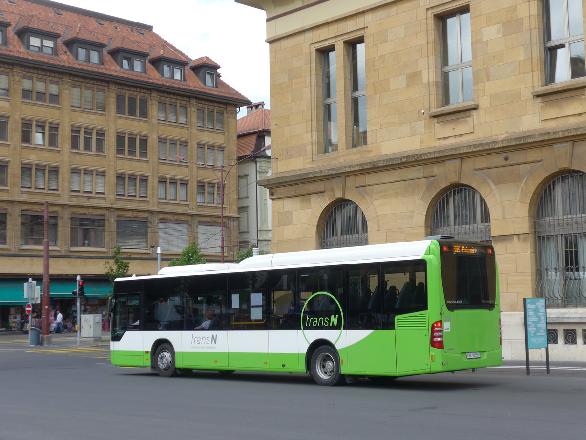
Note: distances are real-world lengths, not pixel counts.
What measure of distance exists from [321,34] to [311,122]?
9.54ft

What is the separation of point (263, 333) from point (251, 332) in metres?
0.40

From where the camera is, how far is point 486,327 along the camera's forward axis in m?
15.1

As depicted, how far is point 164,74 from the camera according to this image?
6250 cm

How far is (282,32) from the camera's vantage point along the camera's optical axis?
27.4 meters

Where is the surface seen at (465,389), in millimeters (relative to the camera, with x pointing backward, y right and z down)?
(-14484, 3149, 3096)

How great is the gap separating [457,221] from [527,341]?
6693 mm

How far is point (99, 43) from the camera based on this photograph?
58.6 meters

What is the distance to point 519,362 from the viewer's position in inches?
806

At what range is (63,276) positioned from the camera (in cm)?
5438

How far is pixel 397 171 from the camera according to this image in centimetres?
2353

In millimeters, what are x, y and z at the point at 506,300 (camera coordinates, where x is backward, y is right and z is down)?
(-20969, 5630, 2122)

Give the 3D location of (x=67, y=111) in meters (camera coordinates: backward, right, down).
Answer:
(-55.66, -15.80, -7.62)

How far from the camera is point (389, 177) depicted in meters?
23.7

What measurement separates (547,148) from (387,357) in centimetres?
844

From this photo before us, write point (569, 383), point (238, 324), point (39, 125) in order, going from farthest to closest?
point (39, 125), point (238, 324), point (569, 383)

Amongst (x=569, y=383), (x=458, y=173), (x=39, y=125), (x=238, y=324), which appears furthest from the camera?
(x=39, y=125)

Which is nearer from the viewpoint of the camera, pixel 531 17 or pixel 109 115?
pixel 531 17

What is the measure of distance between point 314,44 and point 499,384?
575 inches

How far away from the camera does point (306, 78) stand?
26.5 metres

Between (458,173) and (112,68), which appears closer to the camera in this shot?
(458,173)

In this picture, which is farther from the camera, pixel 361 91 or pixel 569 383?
pixel 361 91

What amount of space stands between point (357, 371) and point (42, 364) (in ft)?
45.6
